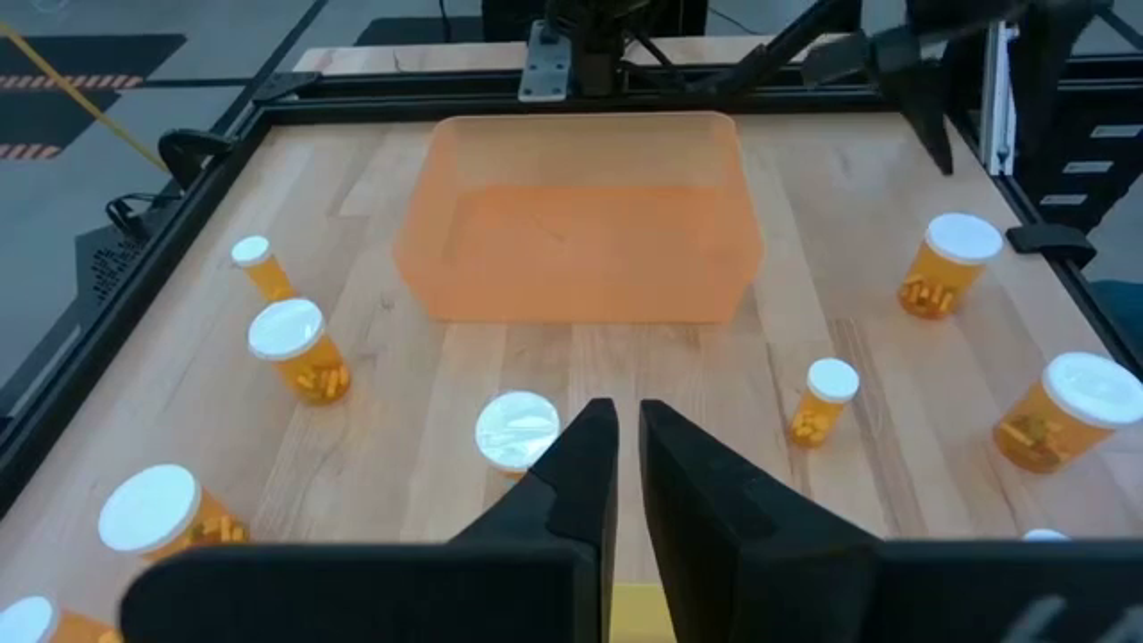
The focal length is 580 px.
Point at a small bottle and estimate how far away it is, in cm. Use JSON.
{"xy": [252, 256], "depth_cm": 40.8}
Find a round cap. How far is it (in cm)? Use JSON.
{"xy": [149, 511], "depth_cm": 28.4}
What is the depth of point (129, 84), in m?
2.452
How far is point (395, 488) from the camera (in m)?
0.356
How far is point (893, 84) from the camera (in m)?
0.342
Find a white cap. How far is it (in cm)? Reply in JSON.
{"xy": [288, 327], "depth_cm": 35.6}
